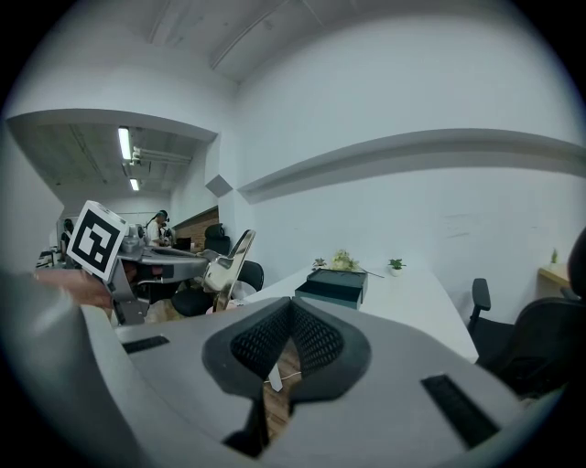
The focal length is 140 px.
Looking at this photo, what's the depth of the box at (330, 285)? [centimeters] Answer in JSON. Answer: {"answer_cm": 52.2}
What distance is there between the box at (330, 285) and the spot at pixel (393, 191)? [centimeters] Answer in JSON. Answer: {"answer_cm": 62.3}
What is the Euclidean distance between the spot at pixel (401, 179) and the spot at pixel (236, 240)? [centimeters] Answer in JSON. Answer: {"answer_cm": 138.3}
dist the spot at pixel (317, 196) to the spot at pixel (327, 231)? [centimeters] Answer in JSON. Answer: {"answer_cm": 25.7}
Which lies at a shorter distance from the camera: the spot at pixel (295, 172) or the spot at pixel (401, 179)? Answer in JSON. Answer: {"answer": "spot at pixel (401, 179)"}
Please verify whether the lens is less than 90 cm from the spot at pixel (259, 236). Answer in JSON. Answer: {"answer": false}
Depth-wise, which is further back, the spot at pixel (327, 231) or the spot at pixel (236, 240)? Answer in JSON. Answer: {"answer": "spot at pixel (236, 240)"}
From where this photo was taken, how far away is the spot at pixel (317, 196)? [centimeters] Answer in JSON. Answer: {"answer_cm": 96.0}
